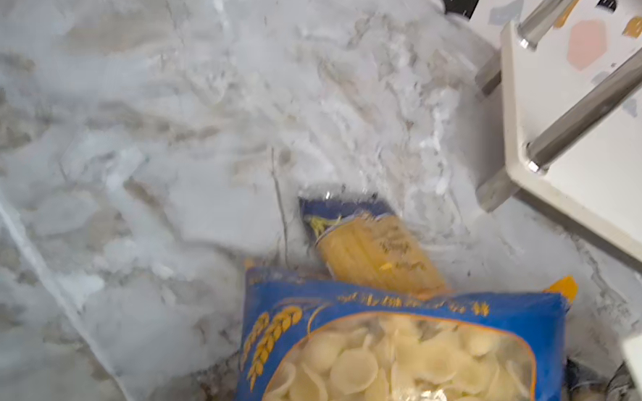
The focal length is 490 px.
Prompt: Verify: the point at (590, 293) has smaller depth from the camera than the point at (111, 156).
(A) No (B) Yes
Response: A

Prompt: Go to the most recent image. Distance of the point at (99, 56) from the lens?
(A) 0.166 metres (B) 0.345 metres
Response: B

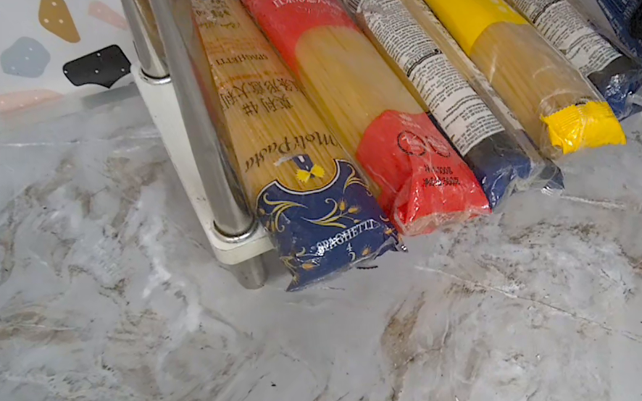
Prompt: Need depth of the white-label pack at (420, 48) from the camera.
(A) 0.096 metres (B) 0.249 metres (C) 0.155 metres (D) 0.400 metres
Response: D

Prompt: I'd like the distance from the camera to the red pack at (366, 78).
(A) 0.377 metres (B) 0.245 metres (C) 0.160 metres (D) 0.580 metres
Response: A

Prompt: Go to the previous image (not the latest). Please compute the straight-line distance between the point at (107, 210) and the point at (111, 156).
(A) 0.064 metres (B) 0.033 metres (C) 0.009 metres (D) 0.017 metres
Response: B

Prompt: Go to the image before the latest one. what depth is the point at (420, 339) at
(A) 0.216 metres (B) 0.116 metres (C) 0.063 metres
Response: A

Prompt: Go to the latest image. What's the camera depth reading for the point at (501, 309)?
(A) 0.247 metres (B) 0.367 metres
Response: B

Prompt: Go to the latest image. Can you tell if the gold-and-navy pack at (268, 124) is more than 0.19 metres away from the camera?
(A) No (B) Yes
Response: B

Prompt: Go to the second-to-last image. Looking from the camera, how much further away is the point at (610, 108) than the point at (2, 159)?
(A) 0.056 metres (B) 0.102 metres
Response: A

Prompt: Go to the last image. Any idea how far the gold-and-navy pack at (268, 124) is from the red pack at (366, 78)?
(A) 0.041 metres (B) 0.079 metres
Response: B

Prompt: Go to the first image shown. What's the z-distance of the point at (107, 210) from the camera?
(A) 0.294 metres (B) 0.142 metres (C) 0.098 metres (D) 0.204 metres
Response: A

